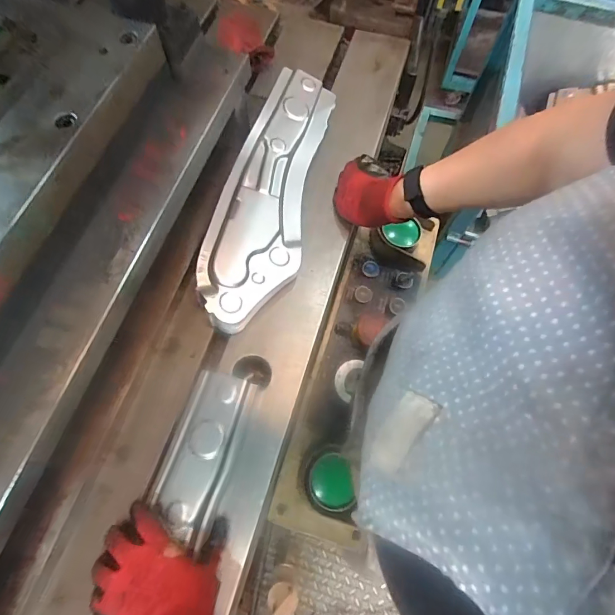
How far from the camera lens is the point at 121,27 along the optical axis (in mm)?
434

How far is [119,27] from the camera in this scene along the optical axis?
1.419ft

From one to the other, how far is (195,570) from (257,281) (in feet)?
1.074

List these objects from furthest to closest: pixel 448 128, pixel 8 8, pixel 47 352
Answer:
pixel 448 128 → pixel 8 8 → pixel 47 352

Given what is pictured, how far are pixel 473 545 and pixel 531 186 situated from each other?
1.094 ft

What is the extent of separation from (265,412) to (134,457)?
17.3 cm

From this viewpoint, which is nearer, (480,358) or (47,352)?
(480,358)

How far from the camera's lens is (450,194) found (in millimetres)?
436

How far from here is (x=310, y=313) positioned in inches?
21.88

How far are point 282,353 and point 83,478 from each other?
277 millimetres

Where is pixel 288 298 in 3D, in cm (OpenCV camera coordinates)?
(-2.8, -1.3, 55.5)

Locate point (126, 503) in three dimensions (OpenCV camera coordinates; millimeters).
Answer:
(-218, 236, 461)

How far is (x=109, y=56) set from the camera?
425 mm

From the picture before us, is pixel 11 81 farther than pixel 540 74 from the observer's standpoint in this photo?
No

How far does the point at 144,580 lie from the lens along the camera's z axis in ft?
1.182

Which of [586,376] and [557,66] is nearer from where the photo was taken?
[586,376]

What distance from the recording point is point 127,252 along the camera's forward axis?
0.416m

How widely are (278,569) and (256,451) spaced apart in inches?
32.24

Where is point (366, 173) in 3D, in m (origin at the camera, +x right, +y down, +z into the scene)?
(0.083, -0.190, 0.548)

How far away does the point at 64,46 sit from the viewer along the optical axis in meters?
0.413

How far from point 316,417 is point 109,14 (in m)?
0.561

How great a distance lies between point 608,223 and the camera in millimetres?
174

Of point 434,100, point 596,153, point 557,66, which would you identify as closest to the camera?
point 596,153
